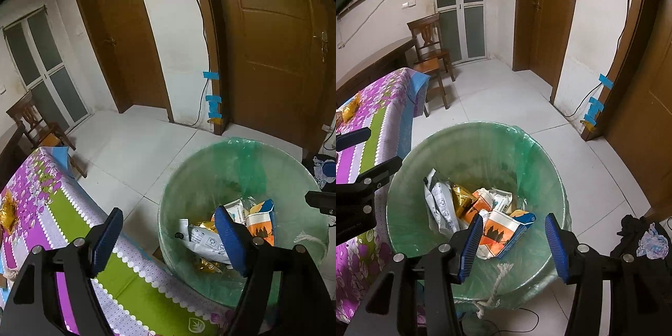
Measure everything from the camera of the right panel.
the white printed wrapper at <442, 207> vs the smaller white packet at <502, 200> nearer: The white printed wrapper.
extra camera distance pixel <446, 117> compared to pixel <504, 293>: 1.252 metres.
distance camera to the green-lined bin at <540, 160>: 0.226 metres.
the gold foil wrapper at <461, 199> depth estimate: 0.294 metres.
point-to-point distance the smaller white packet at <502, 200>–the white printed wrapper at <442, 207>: 0.123 metres.
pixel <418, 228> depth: 0.218 metres.
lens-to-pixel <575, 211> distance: 0.912 metres.
